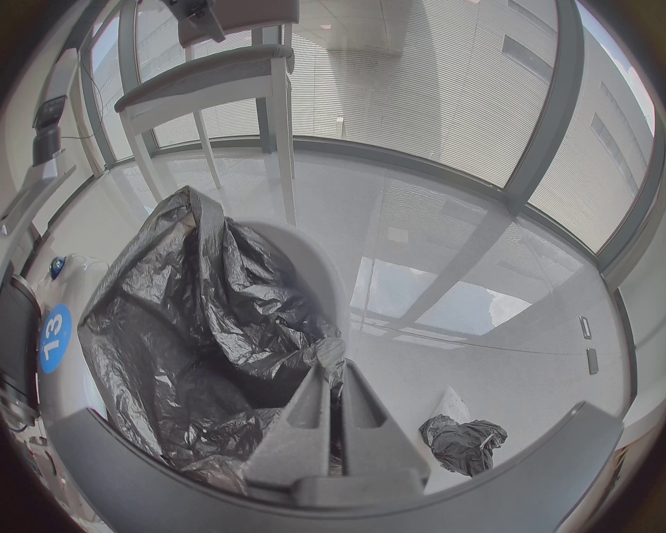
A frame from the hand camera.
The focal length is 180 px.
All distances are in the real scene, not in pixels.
1. Report the point-to-point distance between the point at (486, 325) and the point at (393, 365). Tell me briefly.
About 26.2 cm apart.
2. Which has the larger distance to the camera, the point at (486, 325) or the point at (420, 131)? Tell me briefly.
The point at (420, 131) is further away.
3. Along the viewing direction, how far away is the point at (409, 130)? Tell me briefly.
Looks like 72.2 cm.
4. Depth of the point at (368, 329) from the viewer? Tell me briefly.
Depth: 33.7 cm.
5. Distance of the point at (324, 188) from camera < 30 cm? Reply YES or NO.
NO
6. Estimate the distance from the camera to the point at (393, 365). Tell me briefly.
29.4 cm.
